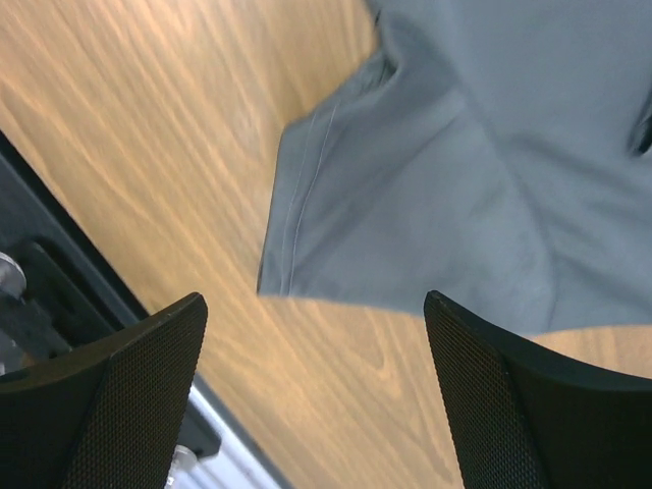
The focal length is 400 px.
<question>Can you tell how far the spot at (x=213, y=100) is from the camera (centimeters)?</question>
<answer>That's 18.4 centimeters.</answer>
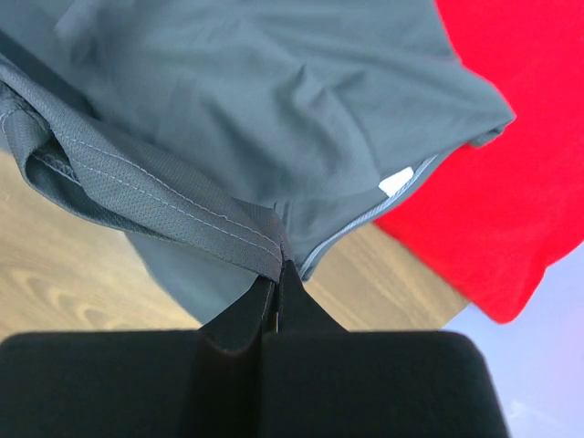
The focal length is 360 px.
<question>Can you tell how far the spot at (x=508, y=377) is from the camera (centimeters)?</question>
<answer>That's 33.3 centimeters.</answer>
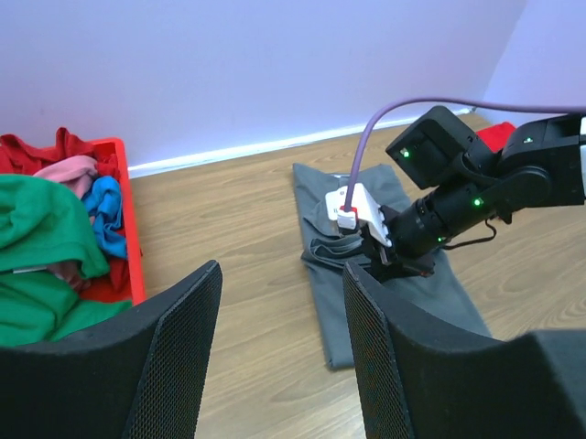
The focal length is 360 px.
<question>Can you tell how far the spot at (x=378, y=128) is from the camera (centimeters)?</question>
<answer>That's 83.4 centimeters.</answer>
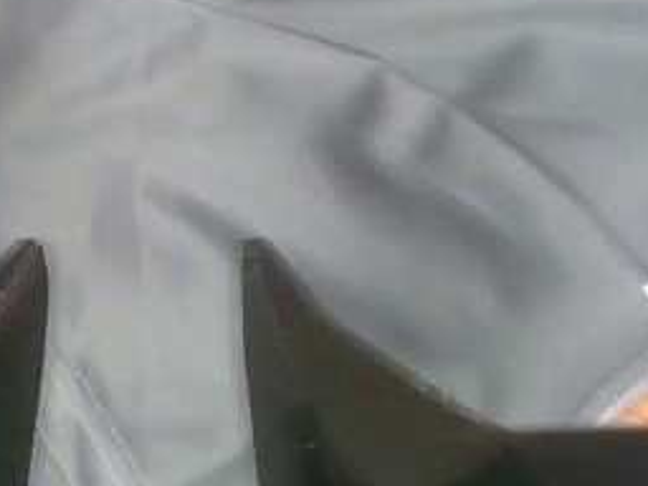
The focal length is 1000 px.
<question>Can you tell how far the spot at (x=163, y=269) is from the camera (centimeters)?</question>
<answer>That's 26.0 centimeters.</answer>
